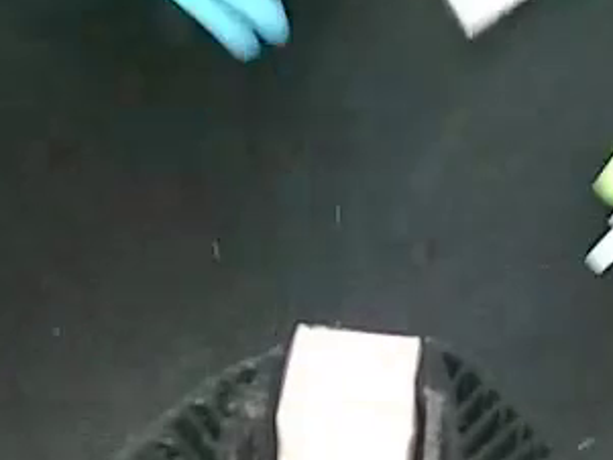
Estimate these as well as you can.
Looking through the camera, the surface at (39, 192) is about 21.3 cm away.
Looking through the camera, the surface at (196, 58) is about 20.1 cm away.
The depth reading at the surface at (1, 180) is 21.3 cm.
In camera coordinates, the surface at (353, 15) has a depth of 19.5 cm.
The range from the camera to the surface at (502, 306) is 21.3 cm.
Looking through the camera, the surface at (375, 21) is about 19.5 cm away.
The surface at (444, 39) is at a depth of 19.5 cm.
